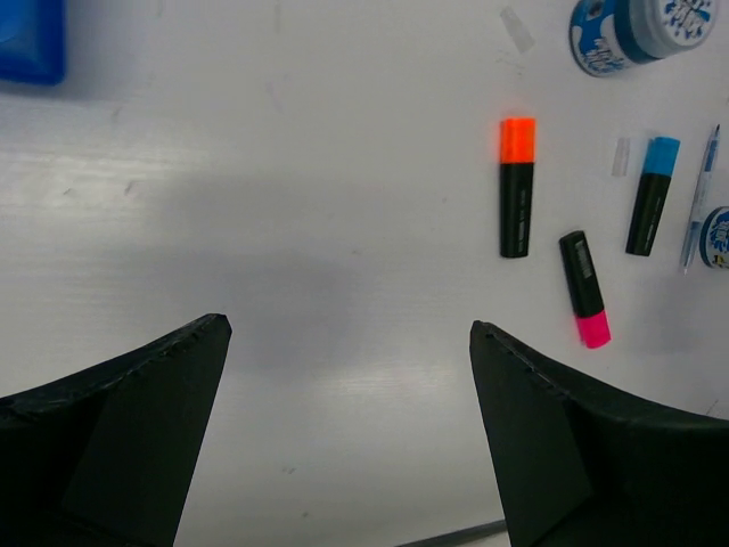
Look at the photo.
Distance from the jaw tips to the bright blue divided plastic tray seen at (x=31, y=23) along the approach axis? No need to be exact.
127 millimeters
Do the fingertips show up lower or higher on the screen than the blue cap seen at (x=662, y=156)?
Lower
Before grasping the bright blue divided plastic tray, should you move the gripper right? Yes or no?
No
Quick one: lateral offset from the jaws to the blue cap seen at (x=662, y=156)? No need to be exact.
Right: 266 millimeters
